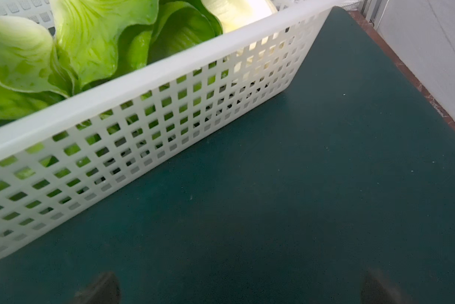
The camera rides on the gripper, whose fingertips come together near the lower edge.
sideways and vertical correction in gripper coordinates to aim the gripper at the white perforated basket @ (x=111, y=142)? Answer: 7.7 cm left, then 2.1 cm up.
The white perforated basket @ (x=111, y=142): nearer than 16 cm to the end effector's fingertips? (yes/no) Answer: Yes.
